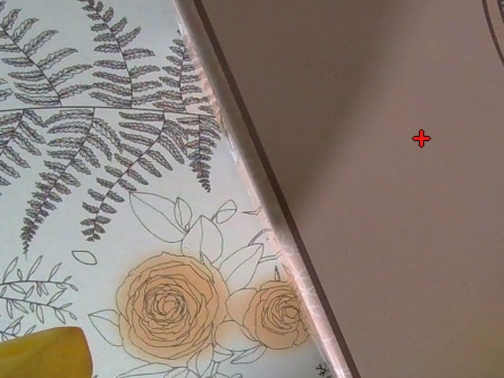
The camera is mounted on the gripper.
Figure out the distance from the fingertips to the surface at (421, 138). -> 5.1 cm
